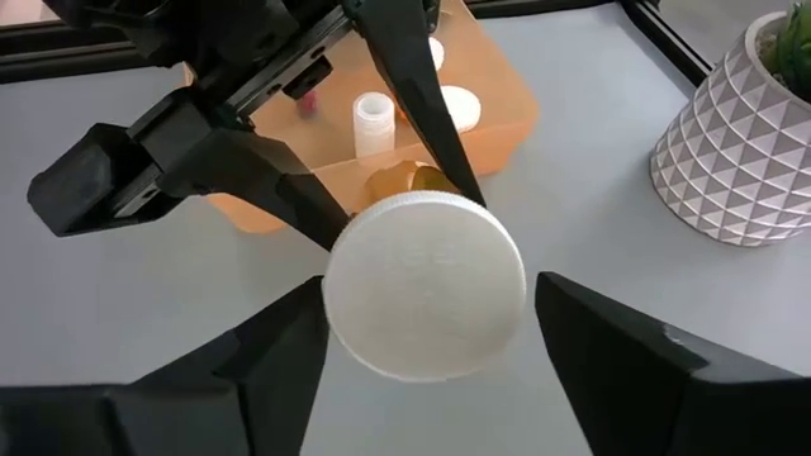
How much should the hand move in the plane normal to the approach direction to point right at the white round cap at pixel (x=423, y=285)? No need to be exact.
Answer: 1 cm to the left; 1 cm up
i need the depth for the white round cap at pixel (x=423, y=285)
No need to be exact.
Answer: 9 cm
